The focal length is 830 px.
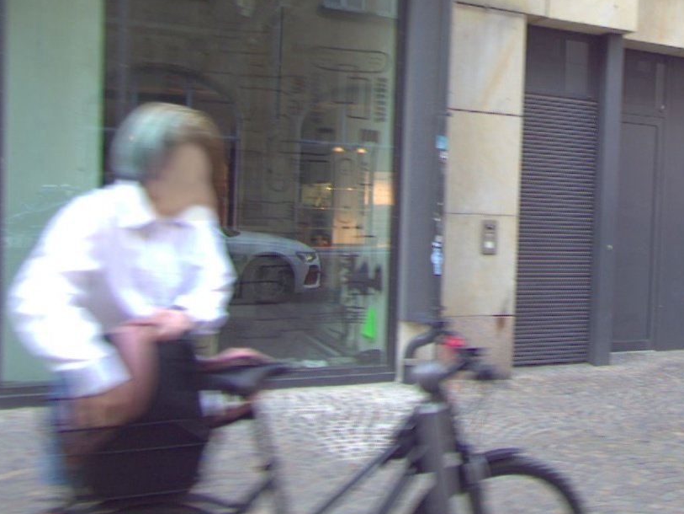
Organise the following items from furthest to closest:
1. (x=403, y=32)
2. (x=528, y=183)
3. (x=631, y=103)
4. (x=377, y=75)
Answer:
(x=631, y=103) > (x=528, y=183) > (x=377, y=75) > (x=403, y=32)

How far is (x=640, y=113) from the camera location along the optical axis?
8.30m

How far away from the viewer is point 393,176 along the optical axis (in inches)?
269

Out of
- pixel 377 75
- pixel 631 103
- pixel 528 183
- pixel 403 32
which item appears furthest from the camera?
pixel 631 103

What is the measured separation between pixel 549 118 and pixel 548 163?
405 mm

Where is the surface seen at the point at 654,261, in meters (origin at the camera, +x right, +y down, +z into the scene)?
(3.38, 0.06, 8.52)

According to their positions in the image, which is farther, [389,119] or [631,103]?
[631,103]

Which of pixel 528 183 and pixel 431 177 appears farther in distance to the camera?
pixel 528 183

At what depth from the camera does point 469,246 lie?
280 inches

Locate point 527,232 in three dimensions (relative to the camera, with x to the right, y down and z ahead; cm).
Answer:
(173, -22, 758)

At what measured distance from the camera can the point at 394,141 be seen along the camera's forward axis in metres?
6.81

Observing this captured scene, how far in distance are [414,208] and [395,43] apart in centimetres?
135

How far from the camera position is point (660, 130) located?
8.37 meters

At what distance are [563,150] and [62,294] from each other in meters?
6.02

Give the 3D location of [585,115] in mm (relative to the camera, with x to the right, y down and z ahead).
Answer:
(2330, -1313, 7676)

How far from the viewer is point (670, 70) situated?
8359mm

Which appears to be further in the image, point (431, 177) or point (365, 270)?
point (365, 270)

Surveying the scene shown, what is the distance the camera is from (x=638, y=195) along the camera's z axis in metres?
8.30

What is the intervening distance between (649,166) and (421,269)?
3192 mm

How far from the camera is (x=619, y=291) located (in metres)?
8.38

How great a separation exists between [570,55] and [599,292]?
7.32 feet

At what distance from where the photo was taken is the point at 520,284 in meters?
7.60

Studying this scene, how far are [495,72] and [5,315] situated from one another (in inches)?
220
